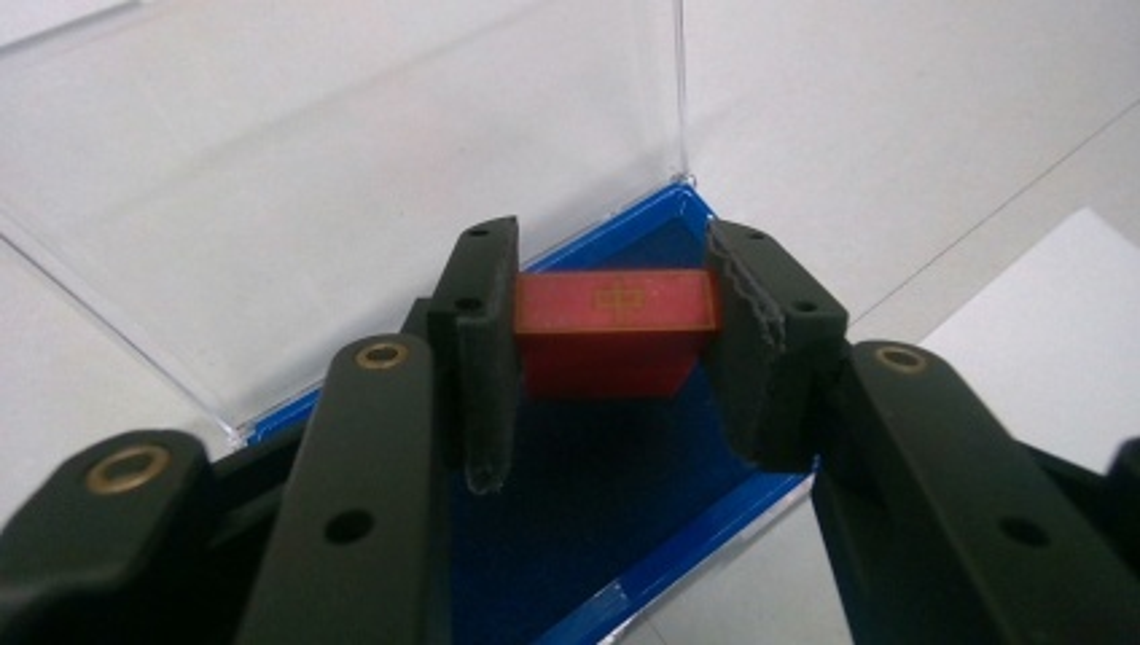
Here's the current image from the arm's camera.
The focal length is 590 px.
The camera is 0.152 m above the work surface.
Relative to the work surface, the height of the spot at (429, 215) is 0.000 m.
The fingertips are 0.055 m off the work surface.
